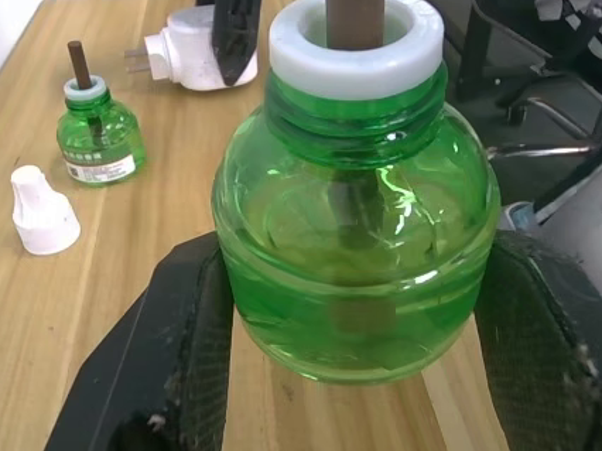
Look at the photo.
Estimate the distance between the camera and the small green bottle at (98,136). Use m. approximately 0.283 metres
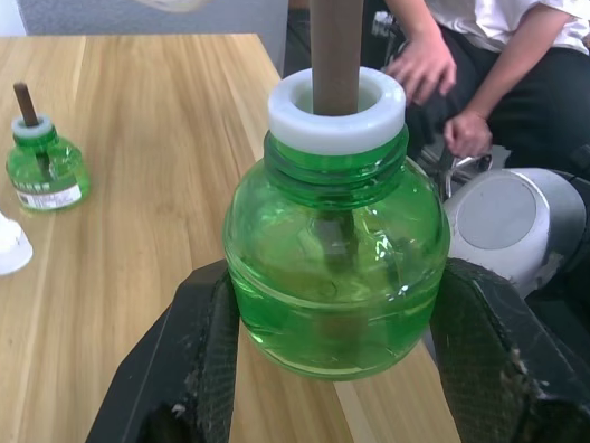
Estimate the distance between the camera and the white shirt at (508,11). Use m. approximately 0.908 metres
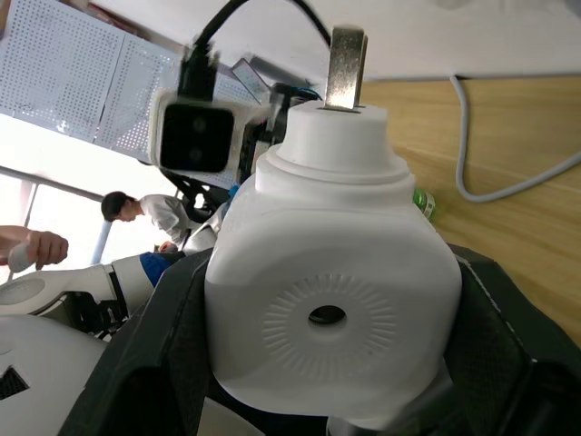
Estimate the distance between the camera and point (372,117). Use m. approximately 0.071 metres
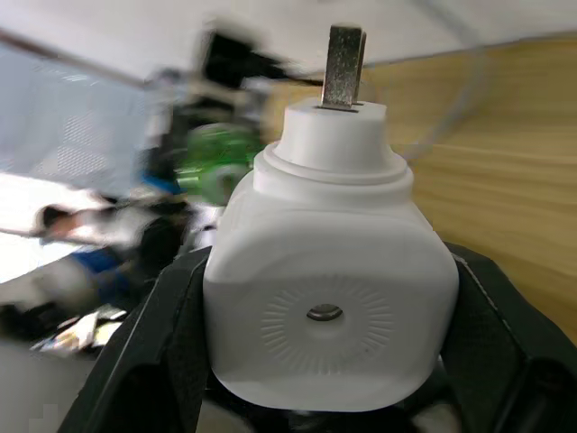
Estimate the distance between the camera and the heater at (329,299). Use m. approximately 0.076 metres
